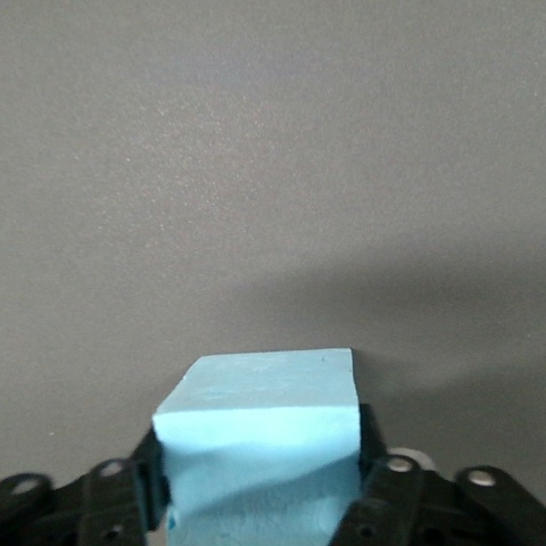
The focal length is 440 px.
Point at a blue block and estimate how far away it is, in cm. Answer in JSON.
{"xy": [256, 429], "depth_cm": 12.7}
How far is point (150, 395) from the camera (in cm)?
18.6
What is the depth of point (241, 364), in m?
0.168
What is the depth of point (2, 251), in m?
0.184
